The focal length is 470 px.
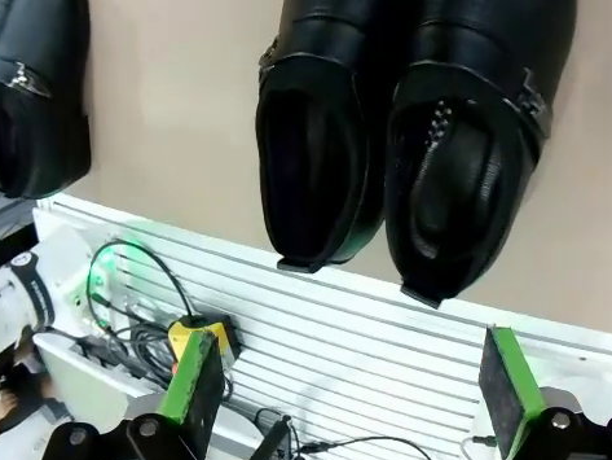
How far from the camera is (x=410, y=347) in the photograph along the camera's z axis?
0.54 metres

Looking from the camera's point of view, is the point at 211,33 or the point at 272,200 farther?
the point at 211,33

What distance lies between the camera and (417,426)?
59.0 centimetres

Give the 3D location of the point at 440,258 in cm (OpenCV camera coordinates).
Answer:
(6.6, 1.4, 22.5)

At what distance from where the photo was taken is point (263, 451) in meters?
0.59

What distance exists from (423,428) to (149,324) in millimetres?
451

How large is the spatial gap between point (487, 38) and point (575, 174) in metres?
0.12

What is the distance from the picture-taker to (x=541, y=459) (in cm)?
8.2

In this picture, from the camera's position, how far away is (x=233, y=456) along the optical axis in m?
0.71

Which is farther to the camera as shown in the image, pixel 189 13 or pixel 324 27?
pixel 189 13

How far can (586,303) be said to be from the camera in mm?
286

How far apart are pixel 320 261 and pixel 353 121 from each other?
7.8cm

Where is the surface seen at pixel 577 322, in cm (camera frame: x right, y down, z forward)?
(19.5, 6.8, 29.5)

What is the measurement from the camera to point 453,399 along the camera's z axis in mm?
544

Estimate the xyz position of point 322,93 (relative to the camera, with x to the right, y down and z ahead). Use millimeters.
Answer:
(8, -64, 215)

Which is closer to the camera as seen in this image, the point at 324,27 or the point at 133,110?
the point at 324,27

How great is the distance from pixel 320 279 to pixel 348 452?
0.31m

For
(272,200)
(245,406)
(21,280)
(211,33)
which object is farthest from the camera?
(245,406)

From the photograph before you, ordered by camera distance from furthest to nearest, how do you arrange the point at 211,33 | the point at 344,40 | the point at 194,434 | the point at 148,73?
the point at 148,73, the point at 211,33, the point at 344,40, the point at 194,434

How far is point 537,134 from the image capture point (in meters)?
0.20

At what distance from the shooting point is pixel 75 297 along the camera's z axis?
0.71 meters

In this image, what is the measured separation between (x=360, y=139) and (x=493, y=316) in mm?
339

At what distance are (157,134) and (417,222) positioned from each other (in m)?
0.27
